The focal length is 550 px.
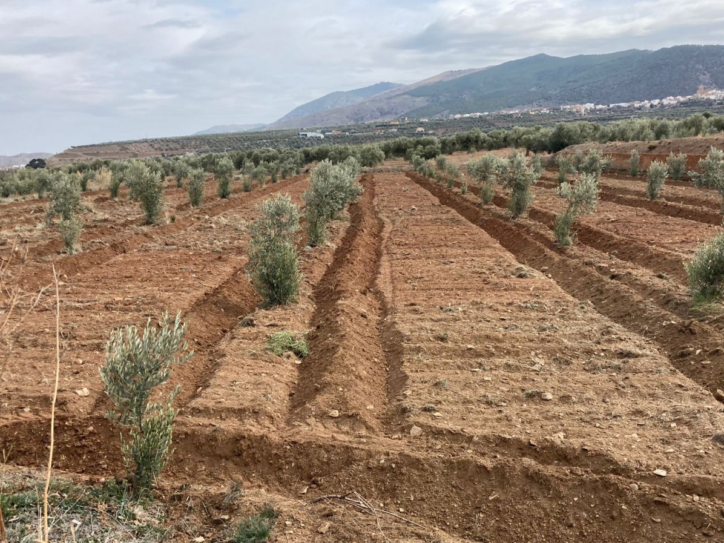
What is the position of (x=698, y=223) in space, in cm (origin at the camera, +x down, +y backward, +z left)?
(-153, -1714, -1064)

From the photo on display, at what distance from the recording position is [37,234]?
19042mm

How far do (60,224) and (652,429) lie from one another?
1559cm

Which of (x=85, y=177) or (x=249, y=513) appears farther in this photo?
(x=85, y=177)

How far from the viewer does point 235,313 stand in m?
10.5

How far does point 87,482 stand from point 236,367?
2835 mm

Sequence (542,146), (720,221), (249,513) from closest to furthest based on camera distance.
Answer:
(249,513)
(720,221)
(542,146)

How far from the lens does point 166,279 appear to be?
12555mm

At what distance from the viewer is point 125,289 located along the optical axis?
1177 centimetres

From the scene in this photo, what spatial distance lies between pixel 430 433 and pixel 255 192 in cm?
3085

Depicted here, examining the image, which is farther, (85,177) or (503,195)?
(85,177)

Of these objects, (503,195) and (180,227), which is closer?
(180,227)

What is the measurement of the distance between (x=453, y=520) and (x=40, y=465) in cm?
384

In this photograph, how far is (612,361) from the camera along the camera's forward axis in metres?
7.43

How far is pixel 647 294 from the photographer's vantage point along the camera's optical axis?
32.6 ft

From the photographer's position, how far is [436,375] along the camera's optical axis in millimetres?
7307

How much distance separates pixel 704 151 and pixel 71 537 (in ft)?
116

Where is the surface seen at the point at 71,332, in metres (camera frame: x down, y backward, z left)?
(0.97, -8.93, 4.61)

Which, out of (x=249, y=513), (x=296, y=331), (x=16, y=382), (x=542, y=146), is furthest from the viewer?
(x=542, y=146)

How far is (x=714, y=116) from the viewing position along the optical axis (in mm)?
46388

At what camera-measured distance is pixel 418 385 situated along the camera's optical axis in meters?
6.99

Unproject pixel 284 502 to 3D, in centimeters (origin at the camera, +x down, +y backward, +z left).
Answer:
(197, -471, 65)

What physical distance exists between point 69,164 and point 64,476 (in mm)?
73023
